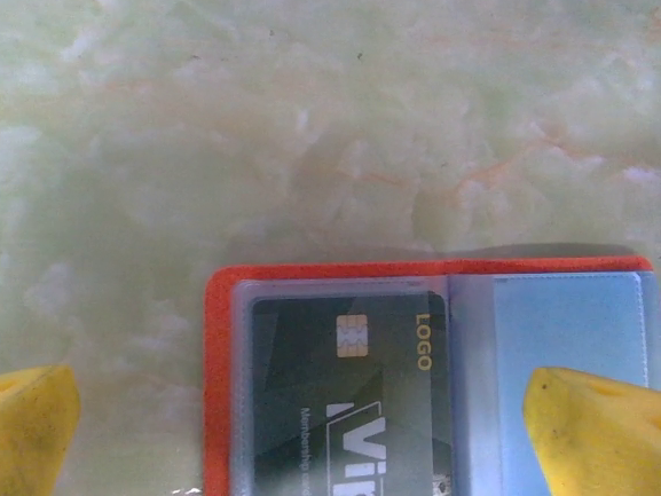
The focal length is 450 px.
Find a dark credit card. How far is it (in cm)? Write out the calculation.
Location: (352, 384)
Opposite edges: (253, 397), (448, 393)
Span in pixels = √((448 - 253)² + (397 - 393)²) = 195 px
Real span ≈ 5.3 cm
Distance = focal length × real span / span in pixels = 450 × 5.3 / 195 = 12.2 cm
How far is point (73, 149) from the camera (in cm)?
12.3
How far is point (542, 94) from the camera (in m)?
0.154
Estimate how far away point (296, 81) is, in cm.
13.7
